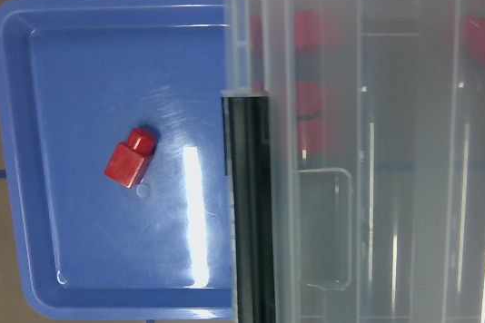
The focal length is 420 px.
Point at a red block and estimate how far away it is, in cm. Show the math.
Location: (133, 155)
Edges: (119, 182), (145, 129)
Size in the image = sqrt((145 - 119)**2 + (182 - 129)**2) = 59 px
Real size ~ 6.0 cm
Depth = focal length * real size / size in the image = 420 * 6.0 / 59 = 42.7 cm
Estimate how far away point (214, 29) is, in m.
0.422
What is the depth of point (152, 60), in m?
0.430
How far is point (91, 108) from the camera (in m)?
0.440
